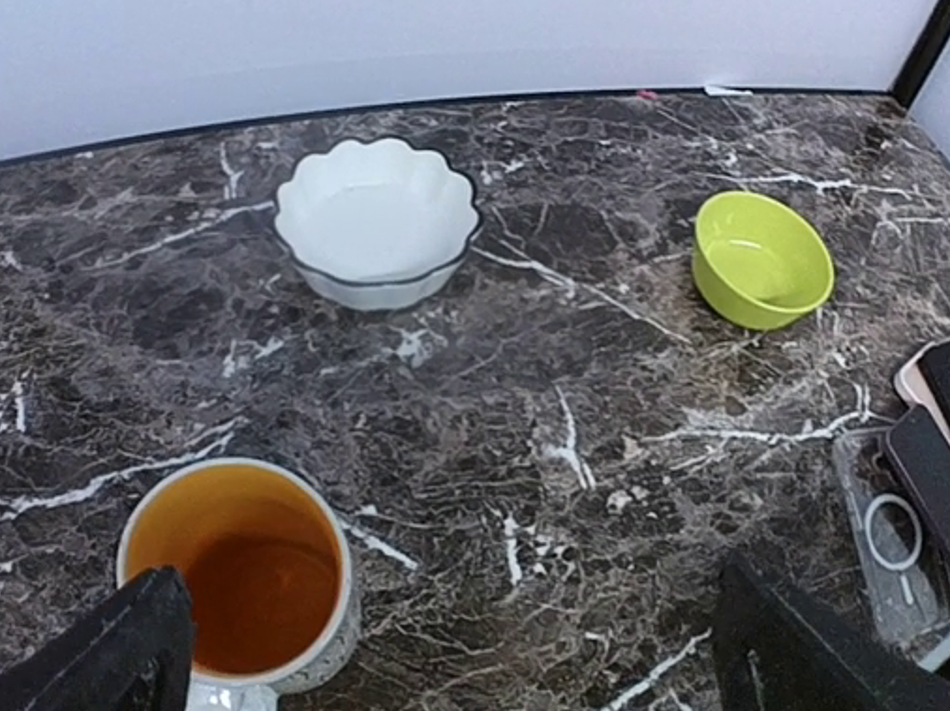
Would panning the wrist camera slightly right bring the dark phone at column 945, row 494 nearer the image centre? Answer: yes
Should a planner that only sees the left half of the picture be able to grasp the green bowl at column 761, row 263? Answer: no
Horizontally speaking, is the dark phone between the mug and the left edge of the image? Answer: no
From the camera's view, does the mug add to the count of things on the gripper's right side? Answer: no
Right or left: which direction should I push the green bowl at column 761, row 263 to widen its gap from the photo's centre line? Answer: right
